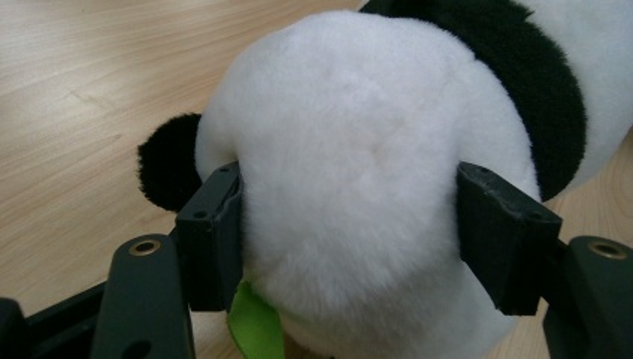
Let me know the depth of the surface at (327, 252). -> Approx. 9.2 centimetres.
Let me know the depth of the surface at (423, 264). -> Approx. 9.0 centimetres.
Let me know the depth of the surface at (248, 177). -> Approx. 9.3 centimetres.
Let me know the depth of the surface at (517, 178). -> Approx. 9.9 centimetres.
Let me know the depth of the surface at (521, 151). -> Approx. 10.8 centimetres.
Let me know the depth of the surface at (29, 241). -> Approx. 14.2 centimetres.
